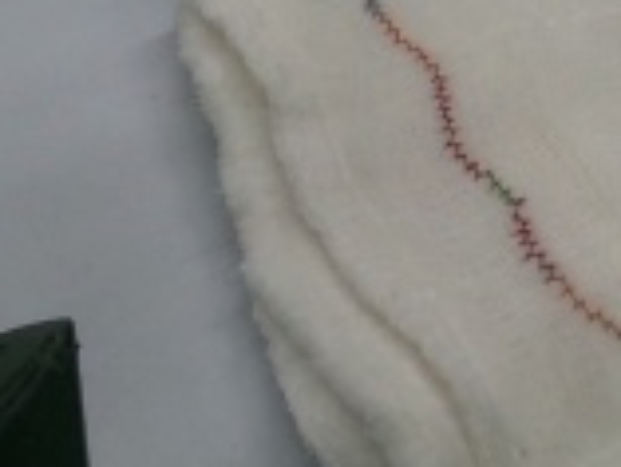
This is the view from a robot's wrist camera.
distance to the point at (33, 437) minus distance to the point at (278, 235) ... -0.063 metres
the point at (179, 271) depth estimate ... 0.148 metres
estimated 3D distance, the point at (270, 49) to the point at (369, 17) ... 0.021 metres
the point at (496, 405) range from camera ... 0.124 metres
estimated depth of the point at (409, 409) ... 0.121 metres
